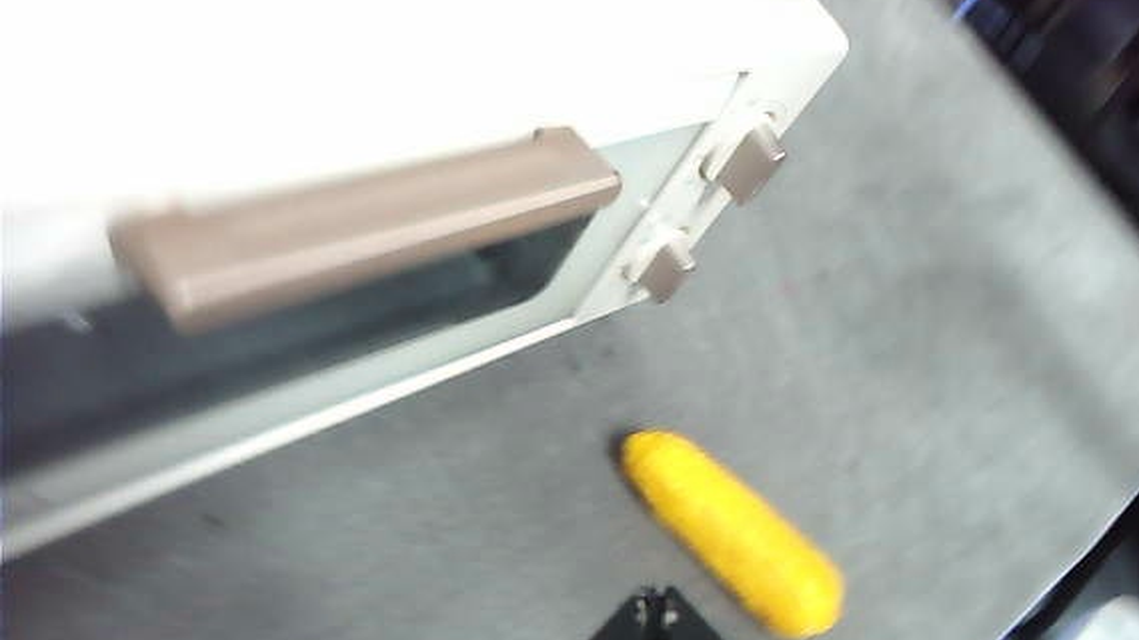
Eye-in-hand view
Please tell me the depth of the corn located at (729, 535) as seen from the camera. Give it in millimetres. A rough figure will do.
=> about 442 mm
Sanity check: how long is the corn located at (729, 535) really (millimetres)? A rough figure will do.
=> about 139 mm
will need to grip the corn located at (729, 535), how wide is it
Give it in millimetres. A rough figure will do.
=> about 45 mm
how far between the corn located at (729, 535) and the oven handle located at (361, 227)
Give it in millimetres. A rough figure will do.
=> about 266 mm
